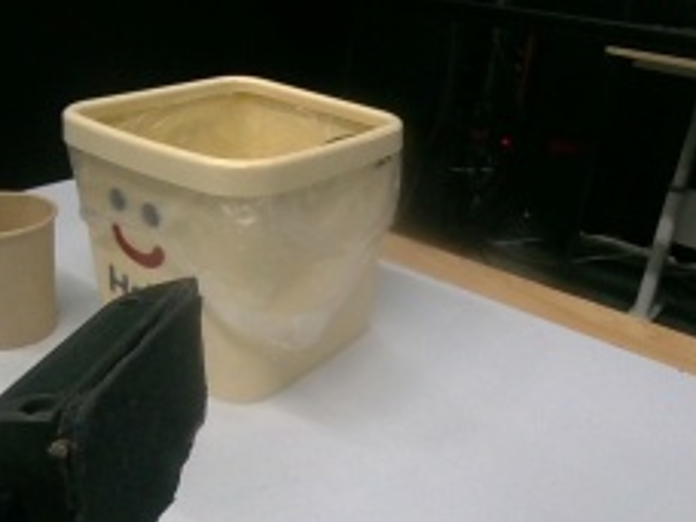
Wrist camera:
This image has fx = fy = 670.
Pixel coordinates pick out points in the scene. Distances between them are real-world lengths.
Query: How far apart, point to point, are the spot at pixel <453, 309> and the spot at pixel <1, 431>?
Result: approximately 46.2 centimetres
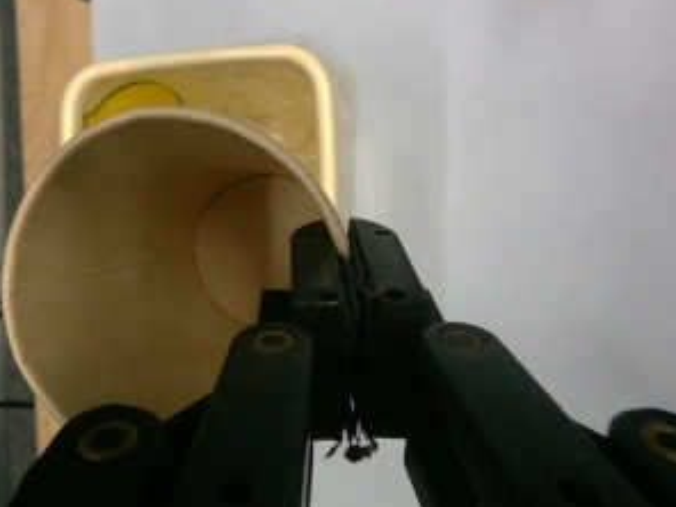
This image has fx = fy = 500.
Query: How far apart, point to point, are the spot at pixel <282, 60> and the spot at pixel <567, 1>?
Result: approximately 23.4 centimetres
